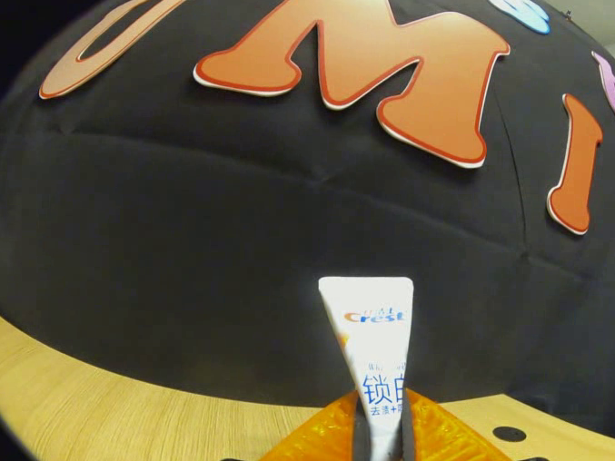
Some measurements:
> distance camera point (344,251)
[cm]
29.6 centimeters
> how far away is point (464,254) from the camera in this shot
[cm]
32.0 centimeters
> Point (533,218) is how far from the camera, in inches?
13.1 inches
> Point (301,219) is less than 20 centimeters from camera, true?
nope
